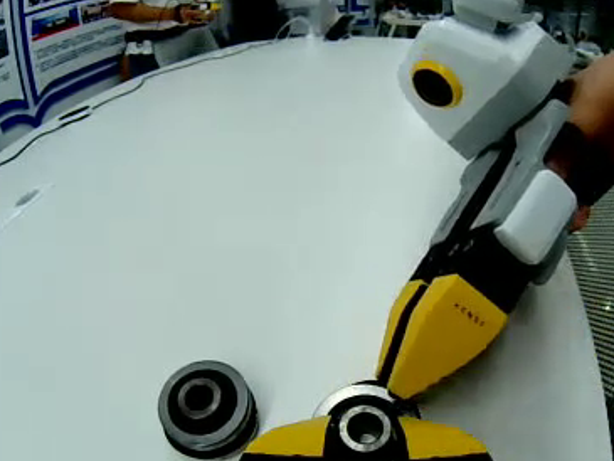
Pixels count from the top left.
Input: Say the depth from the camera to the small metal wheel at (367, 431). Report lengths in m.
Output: 0.118 m
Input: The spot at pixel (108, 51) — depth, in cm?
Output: 205.6 cm
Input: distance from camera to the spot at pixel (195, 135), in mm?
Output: 453 mm
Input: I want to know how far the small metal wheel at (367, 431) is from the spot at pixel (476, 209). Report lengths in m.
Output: 0.113 m
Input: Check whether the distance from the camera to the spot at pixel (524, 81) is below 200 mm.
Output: Yep
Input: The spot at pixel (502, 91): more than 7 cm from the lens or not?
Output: Yep
